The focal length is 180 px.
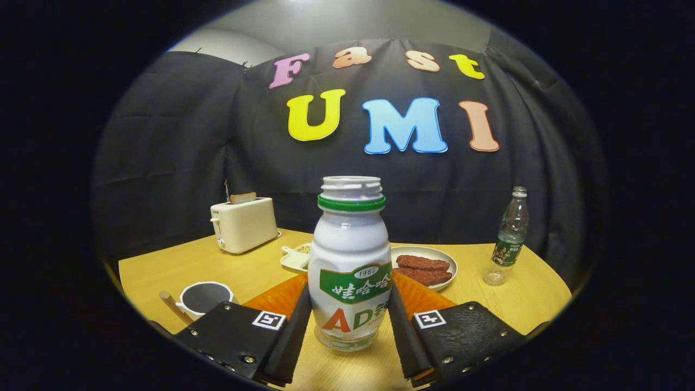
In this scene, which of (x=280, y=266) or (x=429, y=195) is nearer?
(x=280, y=266)

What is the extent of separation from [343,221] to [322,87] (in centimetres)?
93.7

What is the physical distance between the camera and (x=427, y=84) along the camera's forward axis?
58.1cm

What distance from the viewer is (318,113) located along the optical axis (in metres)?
0.738

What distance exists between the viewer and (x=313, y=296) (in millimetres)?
104

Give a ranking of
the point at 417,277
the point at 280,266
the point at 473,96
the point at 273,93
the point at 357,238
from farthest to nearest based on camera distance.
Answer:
the point at 273,93 → the point at 473,96 → the point at 280,266 → the point at 417,277 → the point at 357,238

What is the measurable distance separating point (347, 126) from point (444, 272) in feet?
2.333

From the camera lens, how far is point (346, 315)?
94mm

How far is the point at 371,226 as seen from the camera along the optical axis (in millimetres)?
96

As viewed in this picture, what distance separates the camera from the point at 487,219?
59.0 centimetres

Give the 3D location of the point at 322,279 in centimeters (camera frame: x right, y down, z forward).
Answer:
(-1.7, 5.3, 9.6)

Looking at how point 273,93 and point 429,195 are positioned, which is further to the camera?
point 273,93

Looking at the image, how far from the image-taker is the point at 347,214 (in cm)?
9.1

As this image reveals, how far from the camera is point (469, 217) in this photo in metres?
0.614

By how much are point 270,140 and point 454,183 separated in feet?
2.993

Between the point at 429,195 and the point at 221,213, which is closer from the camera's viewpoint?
the point at 221,213

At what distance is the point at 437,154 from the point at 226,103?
1.361 meters

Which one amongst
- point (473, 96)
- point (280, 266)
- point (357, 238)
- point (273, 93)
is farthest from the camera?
point (273, 93)

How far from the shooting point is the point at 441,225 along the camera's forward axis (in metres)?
0.652

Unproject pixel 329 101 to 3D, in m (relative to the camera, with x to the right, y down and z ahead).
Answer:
(-0.105, -0.552, 0.716)

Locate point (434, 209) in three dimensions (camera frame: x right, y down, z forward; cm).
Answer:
(33.0, 3.2, 65.3)

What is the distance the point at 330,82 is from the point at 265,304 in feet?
3.249

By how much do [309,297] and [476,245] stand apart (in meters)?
0.559
